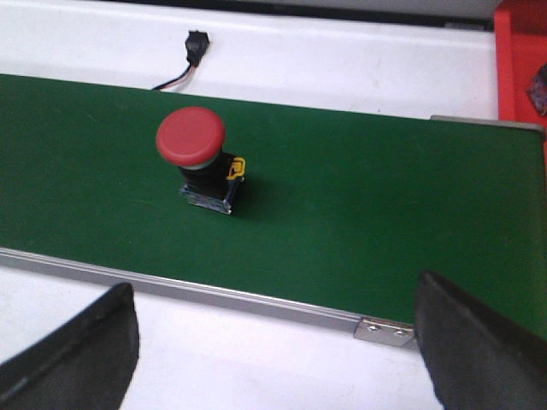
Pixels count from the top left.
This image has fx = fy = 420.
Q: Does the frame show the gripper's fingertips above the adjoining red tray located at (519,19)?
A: No.
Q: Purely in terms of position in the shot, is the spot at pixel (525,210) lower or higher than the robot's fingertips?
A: Higher.
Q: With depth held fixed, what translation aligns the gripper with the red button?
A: 45mm to the left and 24mm up.
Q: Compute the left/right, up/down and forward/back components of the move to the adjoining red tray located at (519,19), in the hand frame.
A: 231mm to the right, 86mm up and 341mm forward.
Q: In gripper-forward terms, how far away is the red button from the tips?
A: 115mm.
